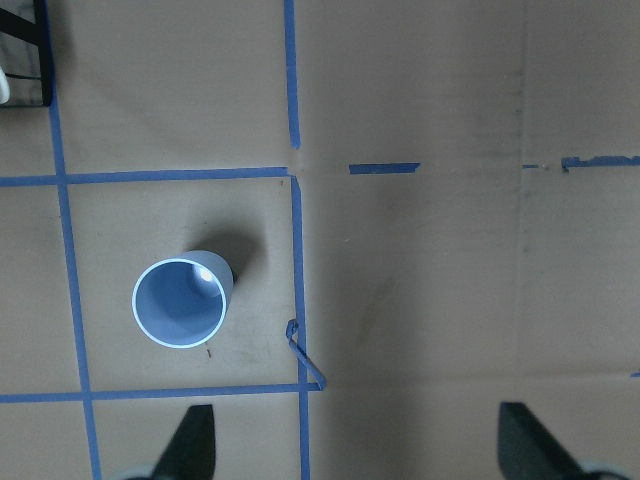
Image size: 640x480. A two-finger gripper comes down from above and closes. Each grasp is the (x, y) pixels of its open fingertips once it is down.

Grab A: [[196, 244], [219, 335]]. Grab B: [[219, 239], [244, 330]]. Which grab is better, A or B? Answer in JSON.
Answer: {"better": "A", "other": "slips"}

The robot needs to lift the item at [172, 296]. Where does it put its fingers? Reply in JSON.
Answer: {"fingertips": [[150, 261], [224, 327]]}

